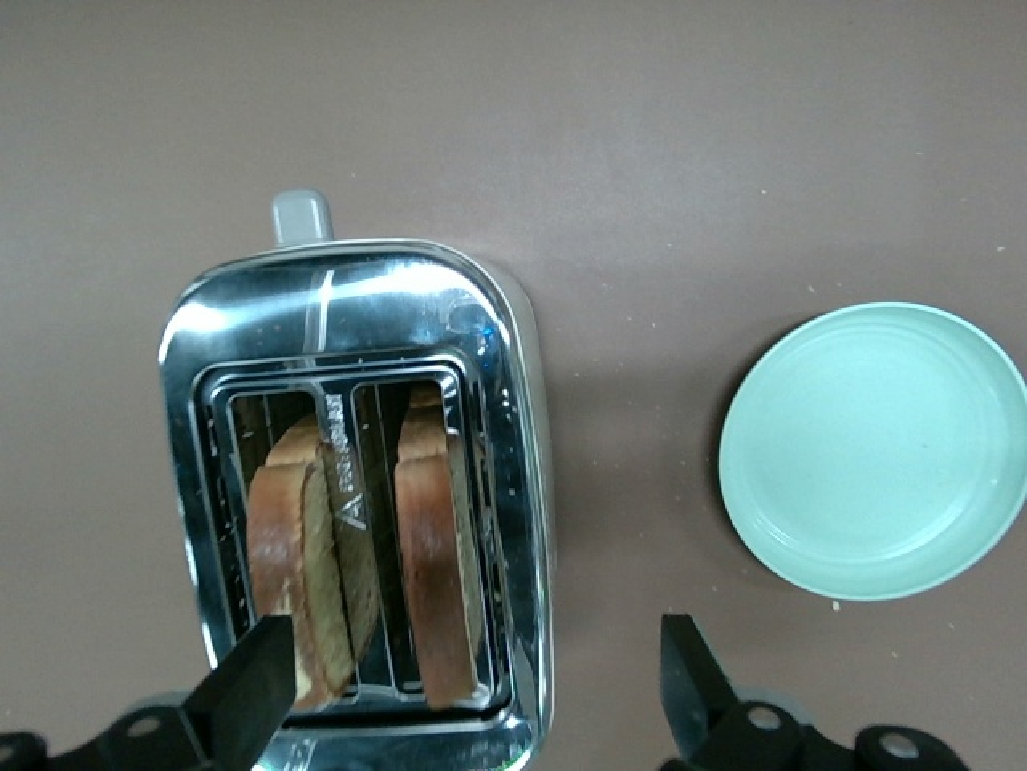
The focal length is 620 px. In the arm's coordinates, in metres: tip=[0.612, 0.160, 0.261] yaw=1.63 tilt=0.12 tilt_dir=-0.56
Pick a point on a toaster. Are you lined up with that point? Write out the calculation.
Toaster: pixel (323, 328)
Spot straight below the gripper: (508, 505)
Error right in the picture ~ -0.071 m
Error up in the picture ~ 0.072 m
Picture right, in the arm's axes = (cos(yaw), sin(yaw)) = (cos(1.63), sin(1.63)) = (-0.059, 0.998)
Picture up, in the arm's axes = (-sin(yaw), cos(yaw)) = (-0.998, -0.059)
Move = error right * picture right + error up * picture up = -0.071 * (-0.059, 0.998) + 0.072 * (-0.998, -0.059) = (-0.068, -0.075) m
New position = tip + move = (0.612, 0.160) + (-0.068, -0.075) = (0.544, 0.085) m
Distance to move = sqrt((-0.068)**2 + (-0.075)**2) = 0.101 m
Lined up (within 0.02 m)? 0.101 >= 0.02, so no
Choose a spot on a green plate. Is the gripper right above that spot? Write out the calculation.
Green plate: pixel (875, 434)
Spot straight below the gripper: (508, 505)
Error right in the picture ~ 0.230 m
Error up in the picture ~ -0.019 m (measured parallel to the ground, though from here the point appears above the landing spot)
Picture right, in the arm's axes = (cos(yaw), sin(yaw)) = (cos(1.63), sin(1.63)) = (-0.059, 0.998)
Picture up, in the arm's axes = (-sin(yaw), cos(yaw)) = (-0.998, -0.059)
Move = error right * picture right + error up * picture up = 0.230 * (-0.059, 0.998) + (-0.019) * (-0.998, -0.059) = (0.005, 0.231) m
New position = tip + move = (0.612, 0.160) + (0.005, 0.231) = (0.617, 0.391) m
Distance to move = sqrt(0.005**2 + 0.231**2) = 0.231 m
Lined up (within 0.02 m)? 0.231 >= 0.02, so no
